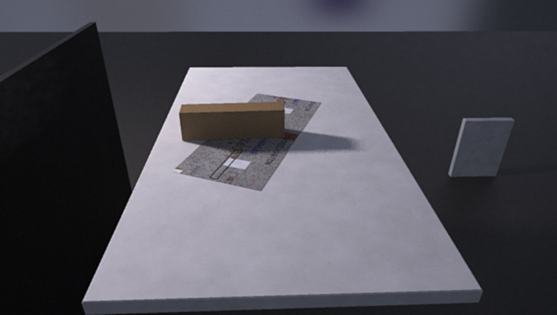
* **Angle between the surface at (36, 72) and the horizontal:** 90°
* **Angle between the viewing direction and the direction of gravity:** 60°
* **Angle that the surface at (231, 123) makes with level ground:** 90°
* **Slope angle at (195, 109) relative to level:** 1°
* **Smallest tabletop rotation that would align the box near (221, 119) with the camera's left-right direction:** 5°
